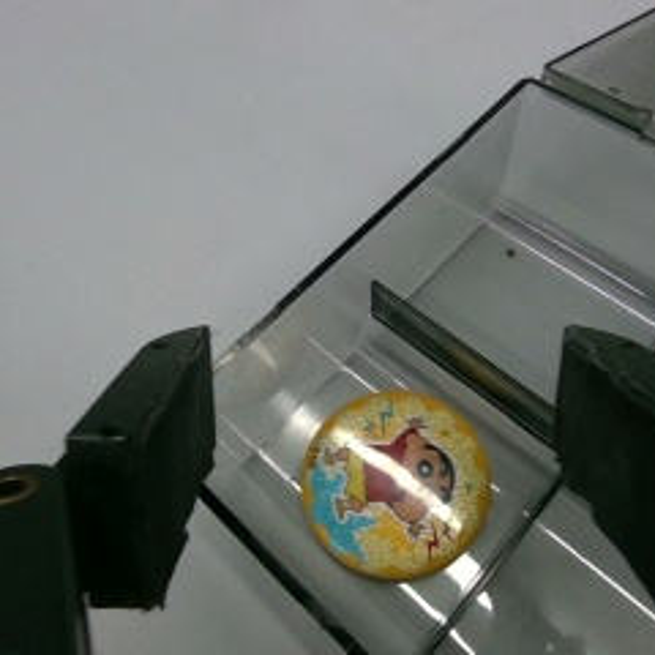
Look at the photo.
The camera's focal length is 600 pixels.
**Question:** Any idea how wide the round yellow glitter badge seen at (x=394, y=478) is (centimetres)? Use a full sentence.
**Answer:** The real-world width of the round yellow glitter badge seen at (x=394, y=478) is close to 4.3 centimetres.

